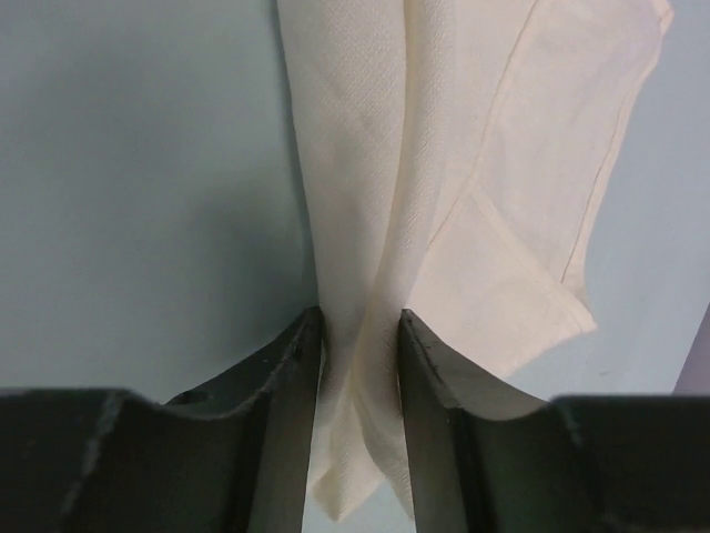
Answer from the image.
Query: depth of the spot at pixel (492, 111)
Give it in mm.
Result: 191 millimetres
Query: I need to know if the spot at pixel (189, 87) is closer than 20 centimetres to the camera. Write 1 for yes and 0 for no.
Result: 1
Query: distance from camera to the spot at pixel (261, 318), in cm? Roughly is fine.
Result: 14 centimetres
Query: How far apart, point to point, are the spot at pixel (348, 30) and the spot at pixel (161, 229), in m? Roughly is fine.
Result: 0.08 metres
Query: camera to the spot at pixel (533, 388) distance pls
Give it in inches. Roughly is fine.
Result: 11 inches
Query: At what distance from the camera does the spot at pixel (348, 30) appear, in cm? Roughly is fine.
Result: 12 centimetres
